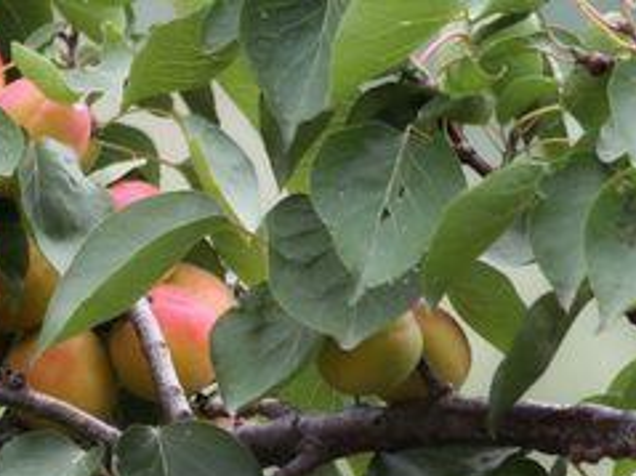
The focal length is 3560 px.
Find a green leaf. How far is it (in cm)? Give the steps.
Pixel: (126, 261)
Opposite edges: (38, 336), (203, 195)
Size in the image = √((203 − 38)² + (336 − 195)²) = 217 px
Actual size ≈ 7.2 cm
Depth = focal length × actual size / size in the image = 3560 × 7.2 / 217 = 118.1 cm
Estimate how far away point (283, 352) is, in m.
1.197
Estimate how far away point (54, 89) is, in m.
1.241
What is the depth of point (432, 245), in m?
1.131
